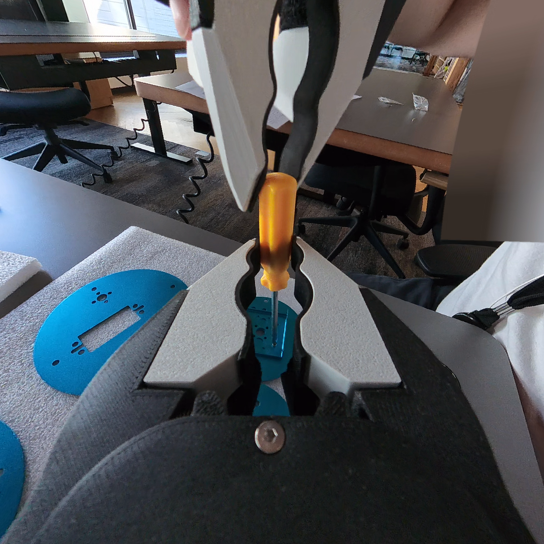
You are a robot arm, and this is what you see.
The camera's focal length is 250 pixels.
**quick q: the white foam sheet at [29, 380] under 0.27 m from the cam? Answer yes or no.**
yes

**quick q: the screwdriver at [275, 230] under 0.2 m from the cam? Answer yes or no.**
yes

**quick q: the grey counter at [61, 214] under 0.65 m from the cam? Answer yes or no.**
yes

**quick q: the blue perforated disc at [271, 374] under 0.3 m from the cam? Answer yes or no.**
yes

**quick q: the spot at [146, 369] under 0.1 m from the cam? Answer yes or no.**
yes

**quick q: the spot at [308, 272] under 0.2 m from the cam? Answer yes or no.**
yes

